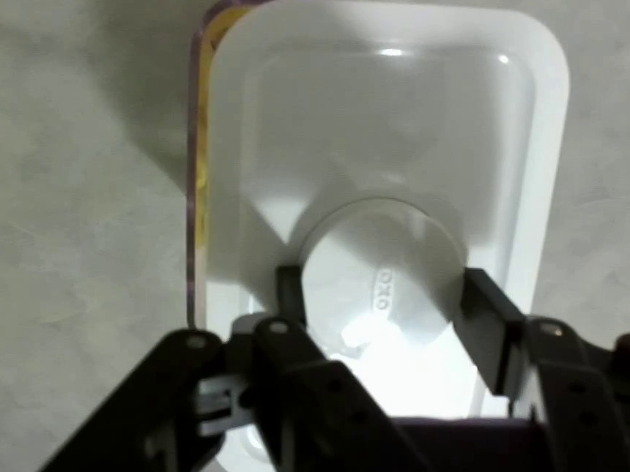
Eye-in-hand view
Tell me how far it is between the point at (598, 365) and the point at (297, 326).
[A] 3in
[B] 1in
[A]
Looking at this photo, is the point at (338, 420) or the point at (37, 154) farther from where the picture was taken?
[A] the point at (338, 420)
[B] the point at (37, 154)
[B]
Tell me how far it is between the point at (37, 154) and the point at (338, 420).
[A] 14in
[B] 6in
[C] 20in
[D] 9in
[A]
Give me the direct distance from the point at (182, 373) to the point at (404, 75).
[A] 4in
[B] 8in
[A]
